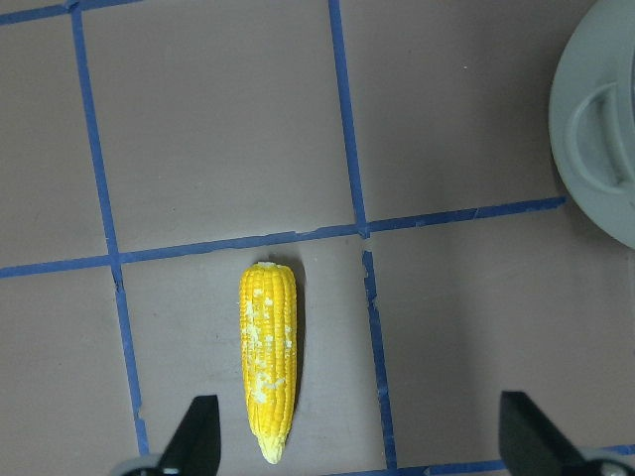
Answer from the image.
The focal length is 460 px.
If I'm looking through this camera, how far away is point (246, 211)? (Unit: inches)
17.0 in.
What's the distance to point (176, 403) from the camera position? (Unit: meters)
0.450 m.
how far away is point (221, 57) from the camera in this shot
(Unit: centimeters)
42.3 cm.
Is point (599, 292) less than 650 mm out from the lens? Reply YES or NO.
YES.
